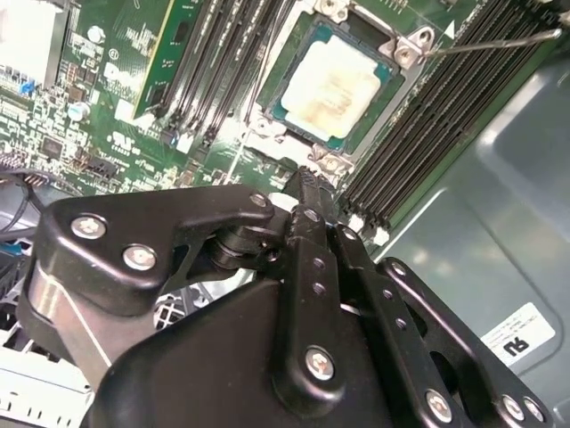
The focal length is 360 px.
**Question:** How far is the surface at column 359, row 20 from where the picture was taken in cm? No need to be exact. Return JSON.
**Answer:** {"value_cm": 17}

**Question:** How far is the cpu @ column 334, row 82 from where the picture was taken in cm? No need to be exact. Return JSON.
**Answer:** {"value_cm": 18}

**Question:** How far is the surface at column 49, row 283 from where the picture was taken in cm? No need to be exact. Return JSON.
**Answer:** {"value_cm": 7}

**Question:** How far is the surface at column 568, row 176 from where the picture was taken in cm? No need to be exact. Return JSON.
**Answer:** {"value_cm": 15}

